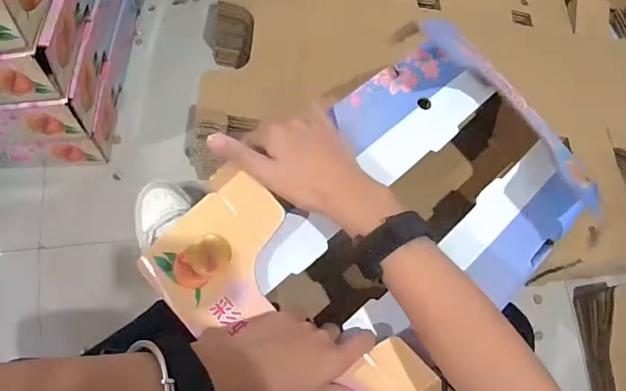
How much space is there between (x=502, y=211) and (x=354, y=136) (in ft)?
0.535

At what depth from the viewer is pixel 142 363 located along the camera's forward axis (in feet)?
0.741

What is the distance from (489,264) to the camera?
0.421 m

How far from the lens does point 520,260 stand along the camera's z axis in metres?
0.418

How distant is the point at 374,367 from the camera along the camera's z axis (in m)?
0.356

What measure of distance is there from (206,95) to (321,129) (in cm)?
22.3

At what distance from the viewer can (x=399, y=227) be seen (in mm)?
317

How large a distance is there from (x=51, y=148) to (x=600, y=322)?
839mm

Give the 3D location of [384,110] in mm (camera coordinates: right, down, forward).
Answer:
(69, -83, 437)

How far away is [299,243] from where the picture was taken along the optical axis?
1.276 ft

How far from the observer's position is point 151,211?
22.32 inches

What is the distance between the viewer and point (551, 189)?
1.407ft

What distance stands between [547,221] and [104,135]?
587 millimetres

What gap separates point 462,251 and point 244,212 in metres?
0.205

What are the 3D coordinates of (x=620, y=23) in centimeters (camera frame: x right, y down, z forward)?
(74.9, -42.7, 88.9)

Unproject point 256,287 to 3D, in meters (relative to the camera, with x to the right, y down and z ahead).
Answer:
(-0.046, 0.075, 0.369)

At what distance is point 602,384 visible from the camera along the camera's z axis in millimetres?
556
